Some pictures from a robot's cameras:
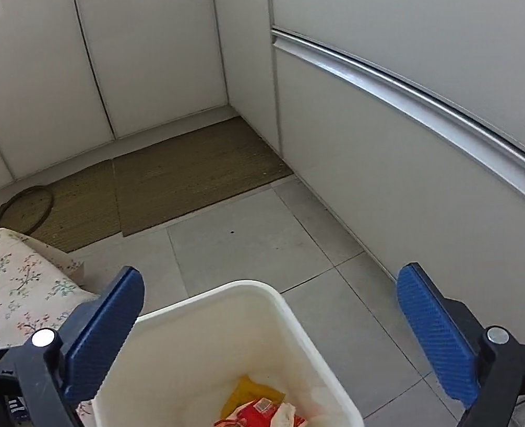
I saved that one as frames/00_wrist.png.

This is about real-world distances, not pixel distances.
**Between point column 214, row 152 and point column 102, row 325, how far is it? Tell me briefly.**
Just about 935 millimeters.

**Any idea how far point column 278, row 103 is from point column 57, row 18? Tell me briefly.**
About 671 millimeters.

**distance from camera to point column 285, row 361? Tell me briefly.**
Roughly 401 millimeters from the viewpoint.

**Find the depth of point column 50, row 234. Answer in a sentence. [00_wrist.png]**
Its depth is about 791 millimeters.

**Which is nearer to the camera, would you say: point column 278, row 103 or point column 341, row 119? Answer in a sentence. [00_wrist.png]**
The closer one is point column 341, row 119.

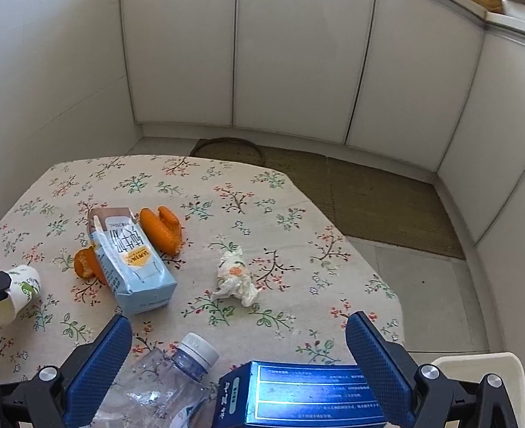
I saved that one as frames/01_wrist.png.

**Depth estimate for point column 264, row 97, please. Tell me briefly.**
830 millimeters from the camera.

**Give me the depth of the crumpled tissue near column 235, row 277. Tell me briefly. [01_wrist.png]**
About 241 millimeters.

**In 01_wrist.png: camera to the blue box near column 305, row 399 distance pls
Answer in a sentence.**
It's about 149 millimeters away.

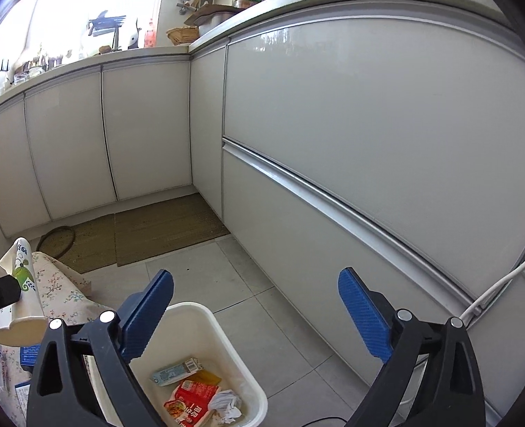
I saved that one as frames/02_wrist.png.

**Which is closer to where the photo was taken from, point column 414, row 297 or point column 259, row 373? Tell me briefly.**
Going with point column 414, row 297.

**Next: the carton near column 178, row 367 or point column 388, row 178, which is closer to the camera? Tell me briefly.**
Closer: point column 388, row 178

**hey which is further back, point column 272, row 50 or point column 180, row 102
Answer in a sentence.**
That's point column 180, row 102.

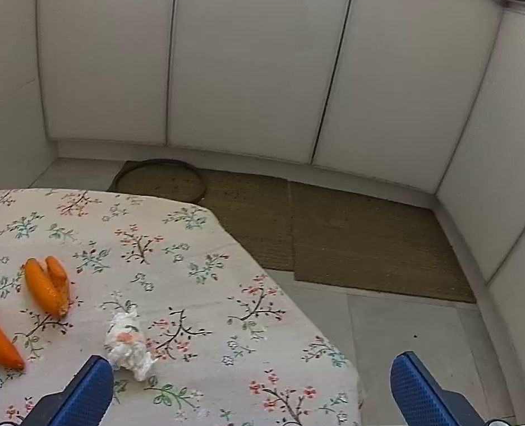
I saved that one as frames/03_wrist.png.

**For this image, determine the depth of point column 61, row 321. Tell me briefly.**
Looks like 255 millimeters.

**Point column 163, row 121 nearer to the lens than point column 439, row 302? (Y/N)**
N

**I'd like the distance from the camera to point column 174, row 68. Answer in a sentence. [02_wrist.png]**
I'd say 703 millimeters.

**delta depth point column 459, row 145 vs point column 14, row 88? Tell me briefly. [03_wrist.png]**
171 millimeters behind.

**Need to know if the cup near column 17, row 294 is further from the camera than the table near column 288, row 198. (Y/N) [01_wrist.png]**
N

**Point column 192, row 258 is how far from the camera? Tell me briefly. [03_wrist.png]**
Estimated at 350 millimeters.

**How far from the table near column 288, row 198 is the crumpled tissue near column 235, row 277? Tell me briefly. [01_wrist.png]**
About 167 millimeters.

